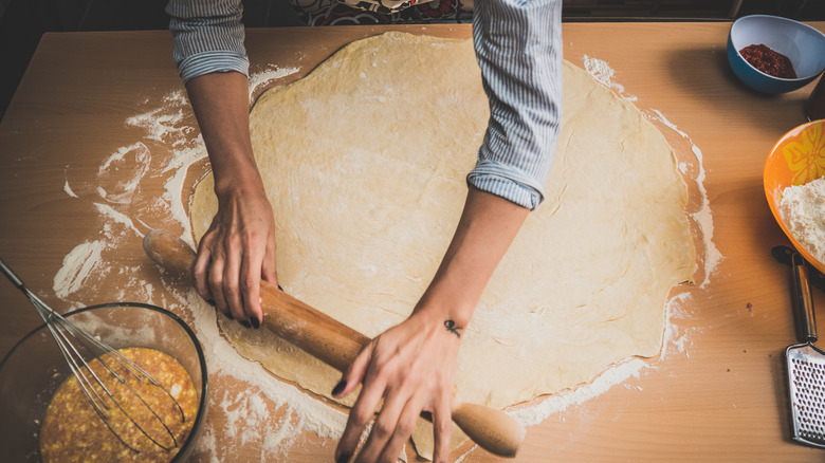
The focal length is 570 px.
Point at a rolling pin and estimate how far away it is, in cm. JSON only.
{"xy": [336, 345], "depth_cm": 53.8}
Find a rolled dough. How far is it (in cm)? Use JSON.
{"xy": [406, 210], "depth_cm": 68.9}
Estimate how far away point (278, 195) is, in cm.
70.1
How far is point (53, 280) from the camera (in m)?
0.666
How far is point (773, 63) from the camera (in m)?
0.769
